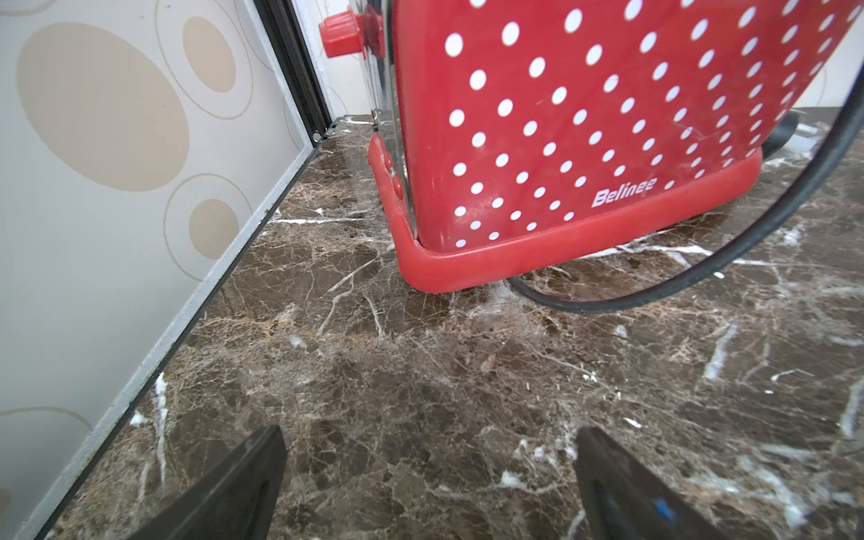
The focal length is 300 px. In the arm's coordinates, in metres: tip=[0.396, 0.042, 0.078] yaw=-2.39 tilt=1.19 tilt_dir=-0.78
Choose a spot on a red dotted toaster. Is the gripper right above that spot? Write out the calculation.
Red dotted toaster: pixel (571, 122)
Going straight down, the gripper lands at: (444, 480)
Gap right in the image ≈ 0.070 m
Gap up in the image ≈ 0.113 m
Image right, in the arm's axes = (cos(yaw), sin(yaw)) = (cos(-2.39), sin(-2.39)) = (-0.731, -0.683)
Image up, in the arm's axes = (-sin(yaw), cos(yaw)) = (0.683, -0.731)
Move = gap right × image right + gap up × image up = 0.070 × (-0.731, -0.683) + 0.113 × (0.683, -0.731) = (0.026, -0.130) m
Target = tip + move = (0.396, 0.042) + (0.026, -0.130) = (0.422, -0.088) m
Length of the move = √(0.026² + (-0.130)²) = 0.133 m
Lined up (within 0.02 m)? 0.133 ≥ 0.02, so no
